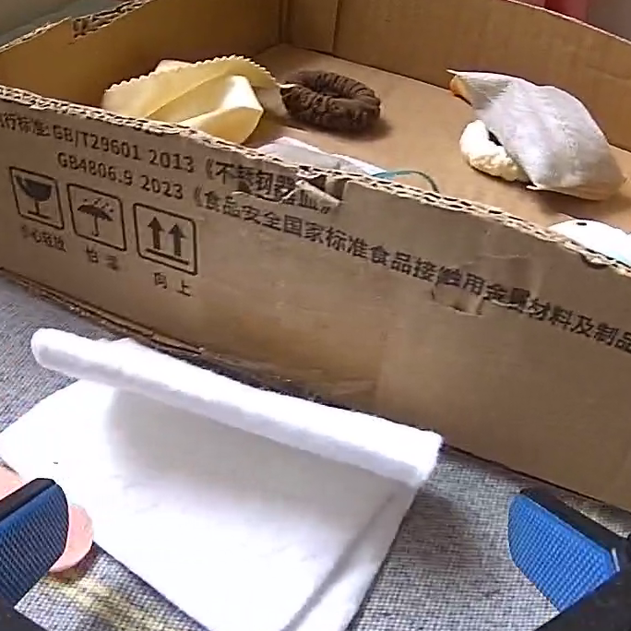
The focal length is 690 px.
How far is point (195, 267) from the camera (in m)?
0.189
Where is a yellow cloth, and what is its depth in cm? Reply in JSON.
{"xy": [195, 95], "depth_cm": 25.9}
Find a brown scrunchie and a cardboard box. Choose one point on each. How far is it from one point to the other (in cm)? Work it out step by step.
Brown scrunchie: pixel (330, 100), depth ≈ 29.5 cm
Cardboard box: pixel (407, 335), depth ≈ 17.2 cm
Gap in the image plane ≈ 10.5 cm
Depth gap = 29.5 - 17.2 = 12.3 cm
Distance = √(gap in the image plane² + depth gap²) = √(10.5² + 12.3²) = 16.2 cm
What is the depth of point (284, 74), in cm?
35.1
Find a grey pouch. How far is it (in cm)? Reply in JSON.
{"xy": [545, 136], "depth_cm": 26.4}
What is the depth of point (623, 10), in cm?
95.9
